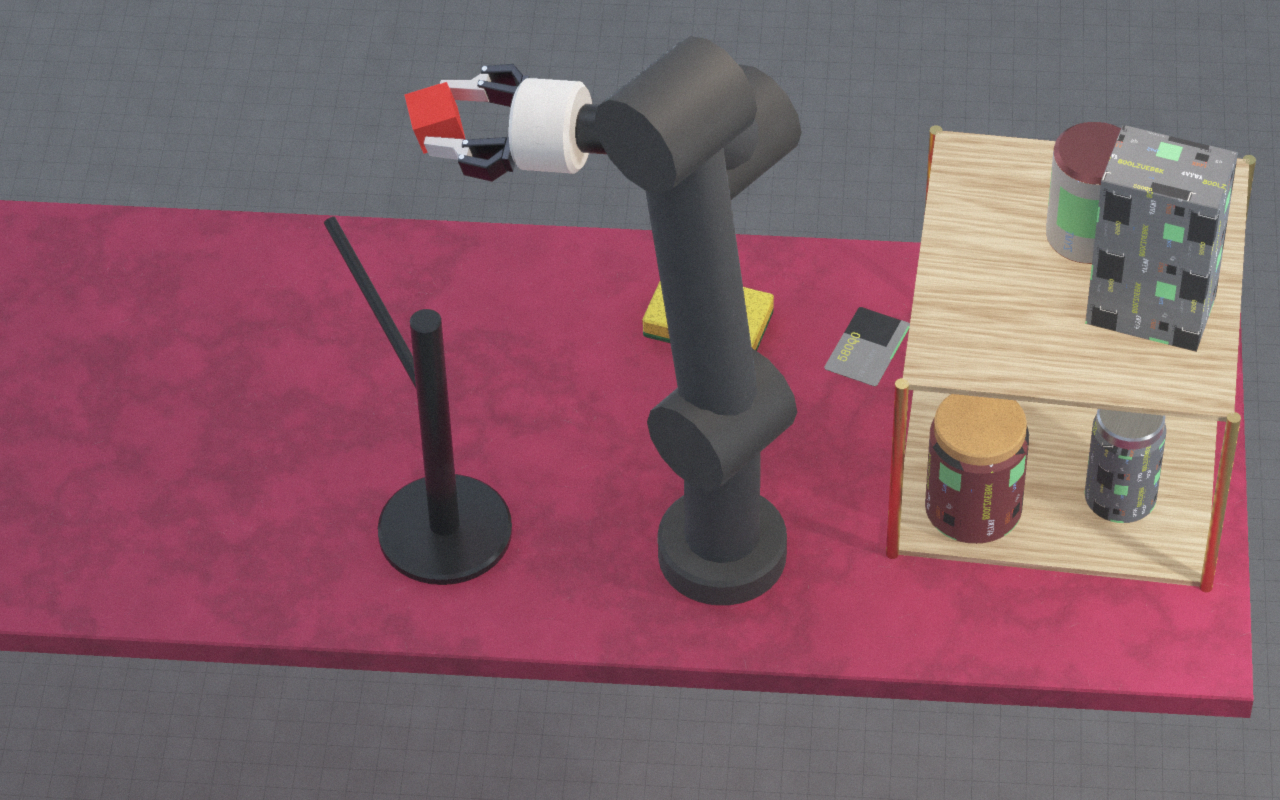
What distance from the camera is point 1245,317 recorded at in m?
4.45

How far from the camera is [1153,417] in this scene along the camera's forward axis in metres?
3.30

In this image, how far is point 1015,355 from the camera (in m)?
3.21

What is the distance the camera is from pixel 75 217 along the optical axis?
11.994 ft

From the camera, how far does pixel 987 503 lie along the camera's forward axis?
3.32m

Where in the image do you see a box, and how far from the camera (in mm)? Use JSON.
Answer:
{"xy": [1160, 237], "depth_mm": 3116}

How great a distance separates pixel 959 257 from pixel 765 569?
326 mm

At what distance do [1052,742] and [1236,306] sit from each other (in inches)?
37.10

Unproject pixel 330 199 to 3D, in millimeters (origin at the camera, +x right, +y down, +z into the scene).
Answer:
(-381, -247, 4599)

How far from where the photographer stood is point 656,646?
130.34 inches

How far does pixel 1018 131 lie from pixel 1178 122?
0.20 m

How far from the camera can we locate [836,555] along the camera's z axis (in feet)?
11.06

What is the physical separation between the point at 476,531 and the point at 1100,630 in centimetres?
56.7

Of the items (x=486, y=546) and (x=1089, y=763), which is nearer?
(x=486, y=546)

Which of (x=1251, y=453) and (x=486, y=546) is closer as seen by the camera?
(x=486, y=546)

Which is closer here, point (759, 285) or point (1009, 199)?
point (1009, 199)

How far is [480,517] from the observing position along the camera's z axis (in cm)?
339.0

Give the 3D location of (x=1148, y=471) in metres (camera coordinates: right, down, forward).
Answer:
(0.453, 0.064, 3.324)
